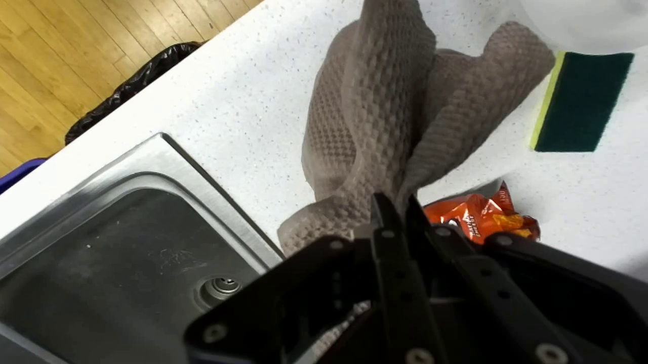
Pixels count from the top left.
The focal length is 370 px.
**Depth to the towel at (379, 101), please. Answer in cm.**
The distance from the camera to the towel at (379, 101) comes out to 14.9 centimetres.

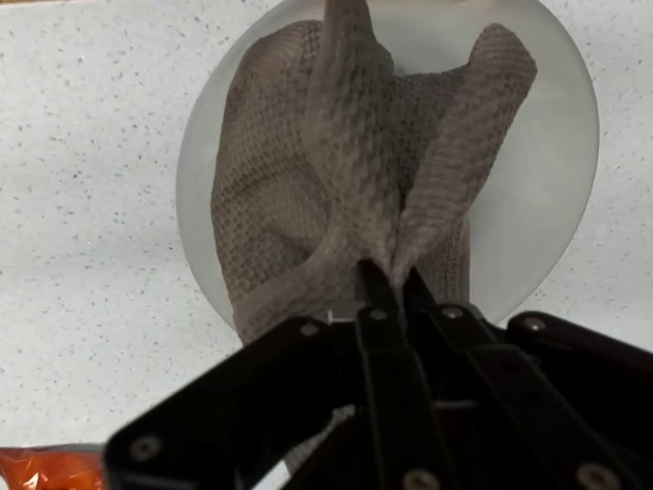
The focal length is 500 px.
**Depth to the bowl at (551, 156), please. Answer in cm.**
The distance from the camera to the bowl at (551, 156) comes out to 27.7 centimetres.

